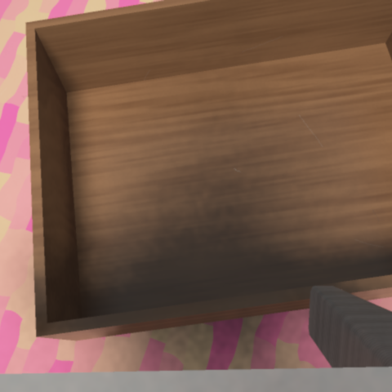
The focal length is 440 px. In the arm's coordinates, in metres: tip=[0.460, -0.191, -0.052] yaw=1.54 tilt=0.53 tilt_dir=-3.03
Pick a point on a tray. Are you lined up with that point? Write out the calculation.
Tray: pixel (220, 160)
Spot straight below the gripper: (158, 316)
Gap right in the picture: about 0.025 m
Gap up in the picture: about 0.068 m
Picture right, in the arm's axes = (cos(yaw), sin(yaw)) = (cos(1.54), sin(1.54)) = (0.031, 1.000)
Picture up, in the arm's axes = (-sin(yaw), cos(yaw)) = (-1.000, 0.031)
Move = gap right * picture right + gap up * picture up = 0.025 * (0.031, 1.000) + 0.068 * (-1.000, 0.031) = (-0.067, 0.027) m
Goal = tip + move = (0.460, -0.191) + (-0.067, 0.027) = (0.393, -0.164) m
Length of the move = sqrt((-0.067)^2 + 0.027^2) = 0.072 m
Lined up (within 0.02 m)? 0.072 >= 0.02, so no
